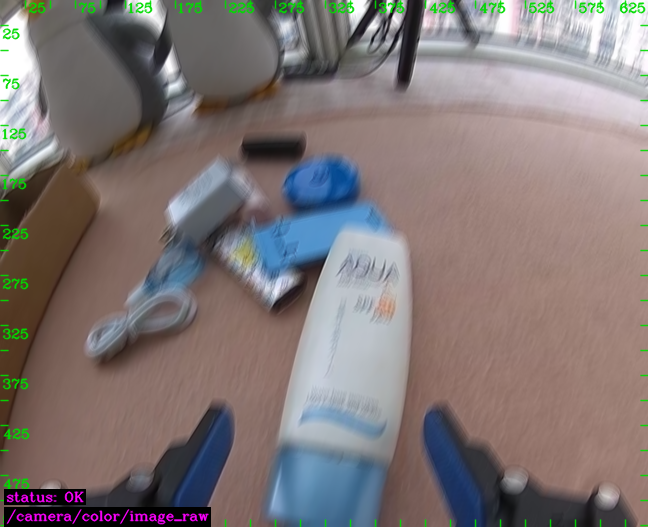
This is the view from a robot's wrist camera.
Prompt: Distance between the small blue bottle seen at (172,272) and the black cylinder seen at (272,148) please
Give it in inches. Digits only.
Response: 5.1

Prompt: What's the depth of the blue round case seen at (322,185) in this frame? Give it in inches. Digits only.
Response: 8.6

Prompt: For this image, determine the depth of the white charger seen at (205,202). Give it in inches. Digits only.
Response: 7.7

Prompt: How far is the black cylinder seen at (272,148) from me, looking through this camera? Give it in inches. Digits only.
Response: 10.4

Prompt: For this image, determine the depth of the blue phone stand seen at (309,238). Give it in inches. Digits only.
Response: 7.6

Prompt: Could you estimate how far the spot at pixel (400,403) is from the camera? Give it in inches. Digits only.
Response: 4.8

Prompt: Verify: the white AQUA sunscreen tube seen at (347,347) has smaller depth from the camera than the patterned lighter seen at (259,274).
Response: Yep

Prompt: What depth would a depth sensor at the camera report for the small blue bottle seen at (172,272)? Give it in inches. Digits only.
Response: 7.6

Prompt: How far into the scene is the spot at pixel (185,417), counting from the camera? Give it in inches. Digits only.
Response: 5.8

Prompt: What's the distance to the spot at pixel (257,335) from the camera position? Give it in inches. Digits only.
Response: 6.8

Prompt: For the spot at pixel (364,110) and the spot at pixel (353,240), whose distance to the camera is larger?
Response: spot at pixel (364,110)

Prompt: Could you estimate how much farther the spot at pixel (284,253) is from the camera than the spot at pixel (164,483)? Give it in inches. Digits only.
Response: 4.8

